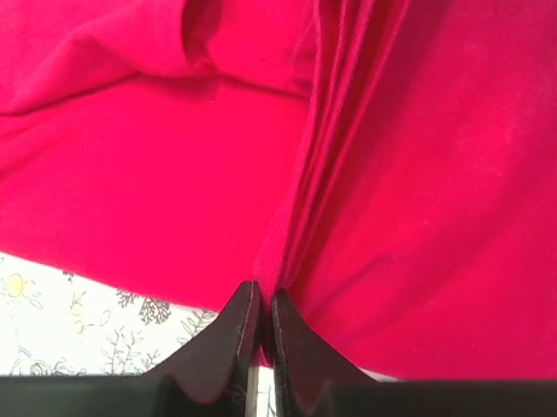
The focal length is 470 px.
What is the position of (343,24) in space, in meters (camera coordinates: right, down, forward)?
(0.021, -0.061, 0.161)

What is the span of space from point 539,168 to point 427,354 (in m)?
0.078

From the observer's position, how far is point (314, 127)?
160mm

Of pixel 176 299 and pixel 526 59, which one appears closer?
pixel 526 59

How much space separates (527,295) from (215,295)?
0.124 meters

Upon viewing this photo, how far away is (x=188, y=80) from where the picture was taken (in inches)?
8.83

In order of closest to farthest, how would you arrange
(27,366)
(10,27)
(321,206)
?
(321,206) → (27,366) → (10,27)

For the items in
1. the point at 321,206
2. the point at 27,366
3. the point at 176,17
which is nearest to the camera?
the point at 321,206

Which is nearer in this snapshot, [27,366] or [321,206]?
[321,206]

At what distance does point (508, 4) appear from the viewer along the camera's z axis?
175mm

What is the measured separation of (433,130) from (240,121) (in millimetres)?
87

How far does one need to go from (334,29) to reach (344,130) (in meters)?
0.034

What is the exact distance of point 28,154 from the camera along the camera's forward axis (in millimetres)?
249

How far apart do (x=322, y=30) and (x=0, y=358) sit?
0.751 ft

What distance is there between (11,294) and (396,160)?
0.687 ft

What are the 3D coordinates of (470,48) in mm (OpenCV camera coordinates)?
(70, -58, 176)

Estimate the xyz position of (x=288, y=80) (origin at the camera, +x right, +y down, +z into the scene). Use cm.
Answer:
(0.4, -5.5, 20.8)

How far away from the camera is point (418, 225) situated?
6.73 inches

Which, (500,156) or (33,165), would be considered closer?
(500,156)

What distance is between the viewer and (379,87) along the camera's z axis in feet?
0.554

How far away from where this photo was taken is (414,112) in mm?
175

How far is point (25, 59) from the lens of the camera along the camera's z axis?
0.256 meters

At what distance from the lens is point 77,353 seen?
0.750 ft
